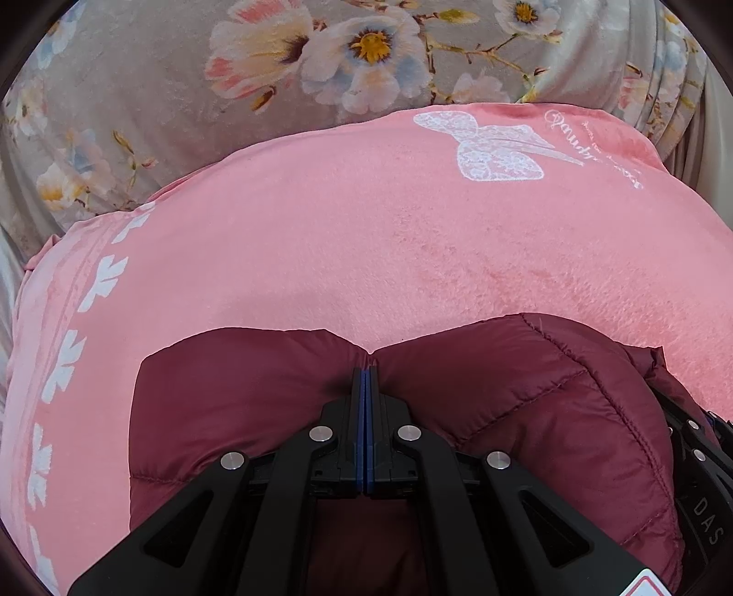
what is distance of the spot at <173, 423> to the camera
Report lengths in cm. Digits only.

9.1

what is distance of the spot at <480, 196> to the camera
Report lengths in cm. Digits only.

23.7

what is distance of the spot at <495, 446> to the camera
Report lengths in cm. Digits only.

8.6

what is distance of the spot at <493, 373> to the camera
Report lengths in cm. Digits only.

10.1

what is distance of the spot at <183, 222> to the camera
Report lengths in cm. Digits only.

32.0

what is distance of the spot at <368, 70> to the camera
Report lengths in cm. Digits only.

34.2

